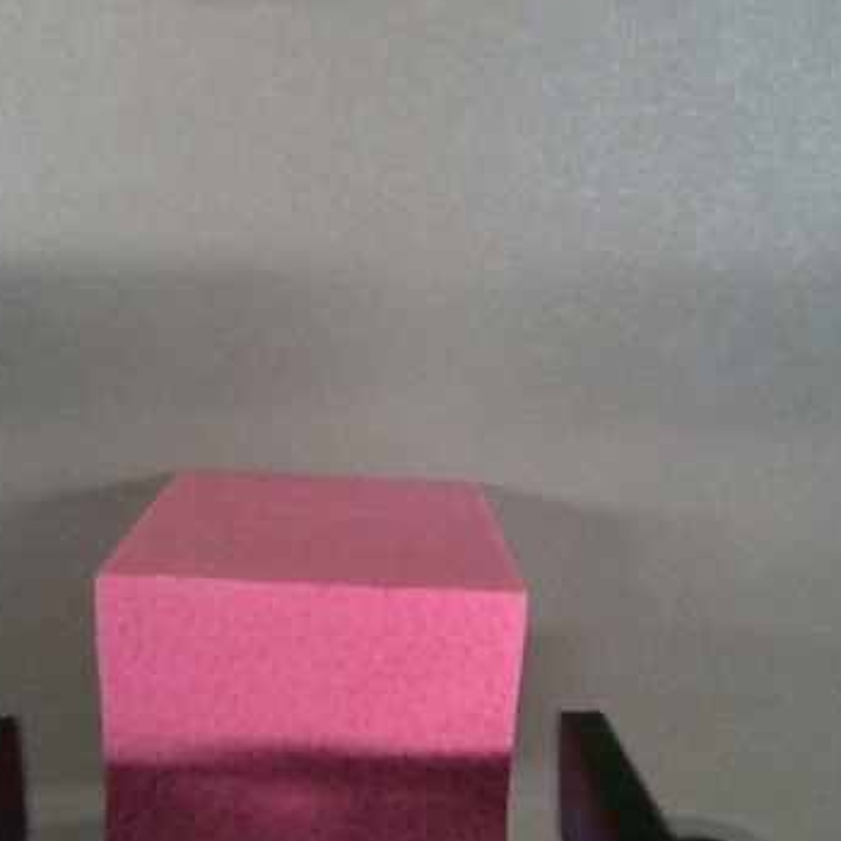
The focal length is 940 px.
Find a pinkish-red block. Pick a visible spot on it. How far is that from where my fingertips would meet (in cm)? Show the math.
Where the fingertips would meet: pixel (294, 729), depth ≈ 16.4 cm
Pinkish-red block: pixel (309, 637), depth ≈ 12.3 cm
Ahead = object depth - fingertip depth = 12.3 - 16.4 = -4.1 cm
Right of the fingertips ≈ 0.5 cm
Down from the fingertips ≈ -2.7 cm
Total distance = √(ahead² + right² + down²) = √((-4.1)² + 0.5² + (-2.7)²) = 4.9 cm
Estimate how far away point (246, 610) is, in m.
0.123
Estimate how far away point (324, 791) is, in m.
0.126
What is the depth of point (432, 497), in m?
0.170
